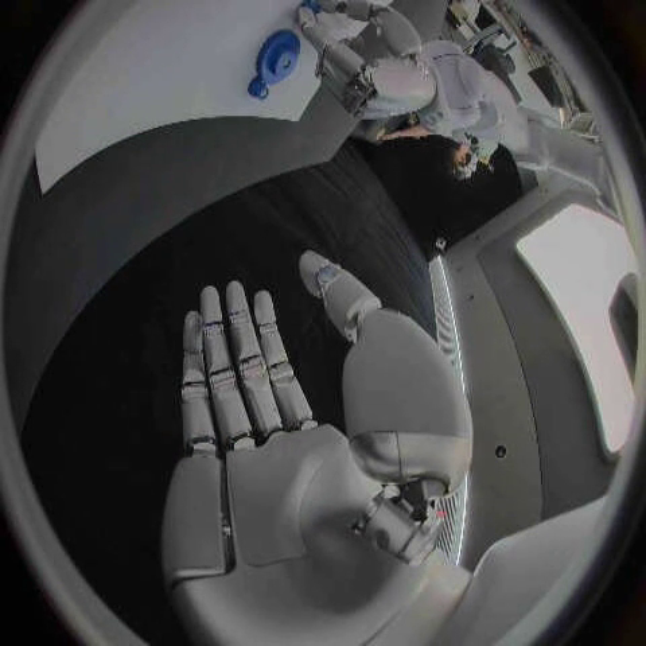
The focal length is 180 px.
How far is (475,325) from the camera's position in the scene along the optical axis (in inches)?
55.50

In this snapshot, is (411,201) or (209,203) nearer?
(209,203)

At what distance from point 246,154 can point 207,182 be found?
0.082 m

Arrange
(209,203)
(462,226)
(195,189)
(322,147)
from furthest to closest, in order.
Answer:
1. (462,226)
2. (322,147)
3. (209,203)
4. (195,189)

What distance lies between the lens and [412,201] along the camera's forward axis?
2.141 metres

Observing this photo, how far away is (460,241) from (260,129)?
115.66 inches

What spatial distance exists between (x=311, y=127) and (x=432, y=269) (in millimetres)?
2731

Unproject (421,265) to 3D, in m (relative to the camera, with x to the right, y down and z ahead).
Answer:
(1.386, -0.600, 2.202)

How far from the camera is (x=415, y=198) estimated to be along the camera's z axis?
6.905ft

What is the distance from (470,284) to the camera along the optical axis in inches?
65.57

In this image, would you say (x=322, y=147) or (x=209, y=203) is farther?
(x=322, y=147)

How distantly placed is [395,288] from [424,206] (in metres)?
1.562

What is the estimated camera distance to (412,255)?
2016 millimetres

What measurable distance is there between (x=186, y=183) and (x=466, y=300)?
7.640 feet

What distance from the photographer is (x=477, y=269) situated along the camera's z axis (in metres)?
1.649

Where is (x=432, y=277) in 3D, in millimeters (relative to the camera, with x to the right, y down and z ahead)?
(1651, -504, 2336)

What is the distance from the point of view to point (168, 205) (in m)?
0.177

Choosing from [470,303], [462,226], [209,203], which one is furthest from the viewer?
[462,226]

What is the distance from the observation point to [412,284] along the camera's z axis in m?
1.699

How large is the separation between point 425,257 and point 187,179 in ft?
10.188

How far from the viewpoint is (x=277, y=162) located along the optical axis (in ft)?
1.186

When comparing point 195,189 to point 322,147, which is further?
point 322,147

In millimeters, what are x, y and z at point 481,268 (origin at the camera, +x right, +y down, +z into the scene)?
(1889, -492, 1595)
